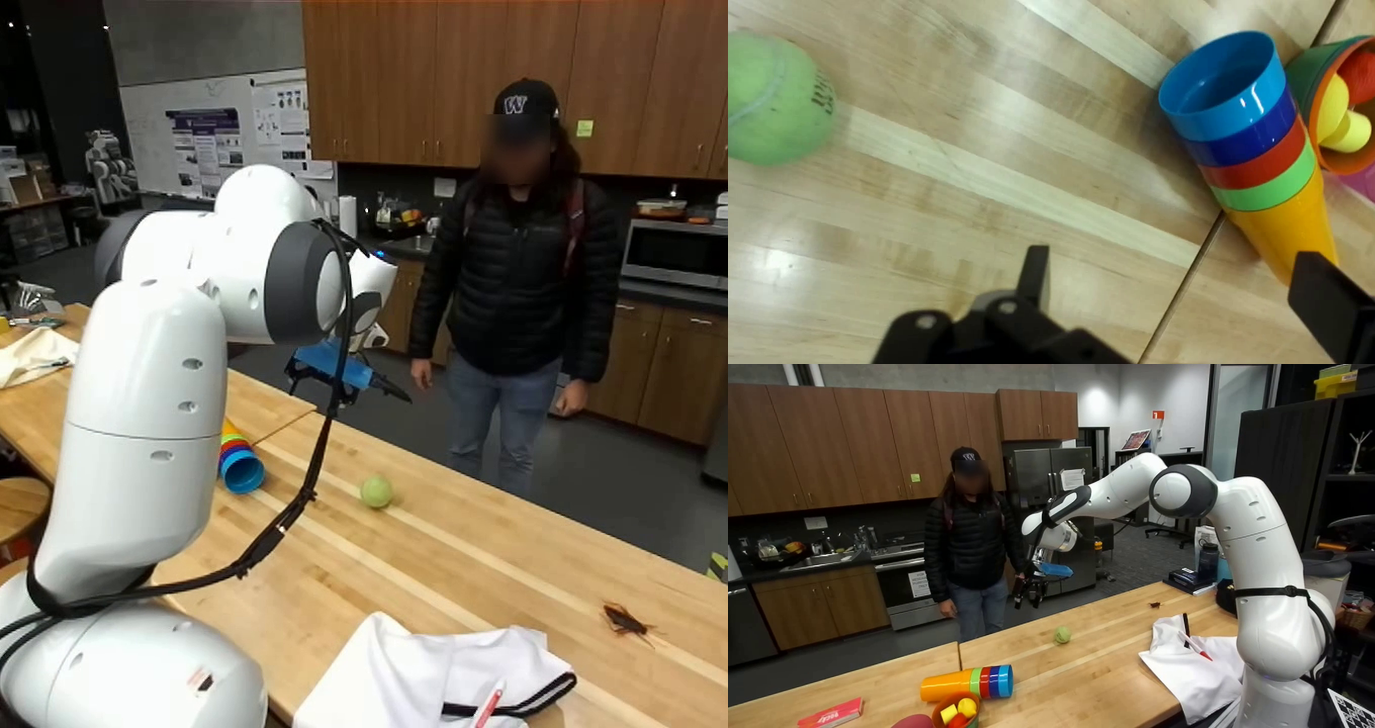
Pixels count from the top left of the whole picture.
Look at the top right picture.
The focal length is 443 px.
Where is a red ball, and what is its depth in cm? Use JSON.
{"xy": [1364, 77], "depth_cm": 39.0}
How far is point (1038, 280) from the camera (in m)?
0.128
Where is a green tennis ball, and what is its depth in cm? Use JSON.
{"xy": [766, 100], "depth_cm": 20.3}
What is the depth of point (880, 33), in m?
0.265
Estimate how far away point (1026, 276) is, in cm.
13.1
